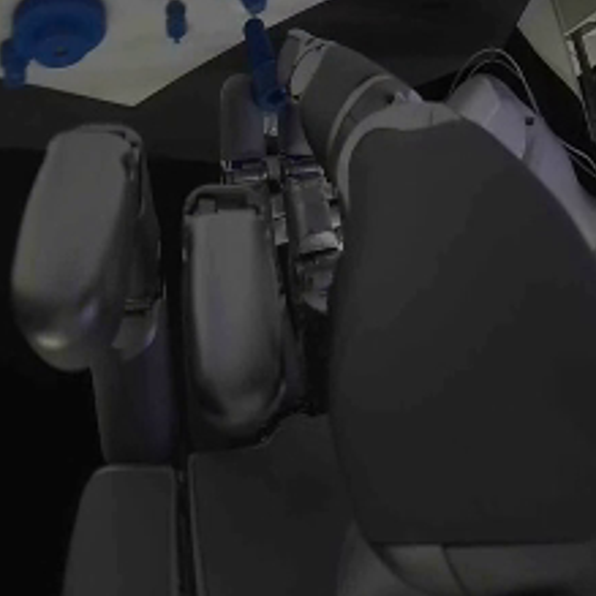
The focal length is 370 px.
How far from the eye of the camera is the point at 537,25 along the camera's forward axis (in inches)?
40.06

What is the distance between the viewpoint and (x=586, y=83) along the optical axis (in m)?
1.134

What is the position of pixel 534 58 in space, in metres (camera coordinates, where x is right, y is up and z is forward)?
(0.858, 0.682, 1.028)

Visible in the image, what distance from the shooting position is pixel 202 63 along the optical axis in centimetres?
30.8

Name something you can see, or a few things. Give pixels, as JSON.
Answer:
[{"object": "peg", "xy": [265, 61]}]

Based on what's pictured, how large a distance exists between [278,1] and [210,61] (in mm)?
94

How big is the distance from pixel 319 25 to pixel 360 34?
0.064 metres

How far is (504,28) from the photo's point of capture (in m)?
0.422

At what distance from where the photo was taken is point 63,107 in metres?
0.300

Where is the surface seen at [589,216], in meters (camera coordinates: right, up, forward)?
(0.423, 0.078, 0.423)

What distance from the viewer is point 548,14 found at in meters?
1.021

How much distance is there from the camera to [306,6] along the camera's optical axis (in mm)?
263

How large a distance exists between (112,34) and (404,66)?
41.0 centimetres

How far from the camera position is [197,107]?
0.407m
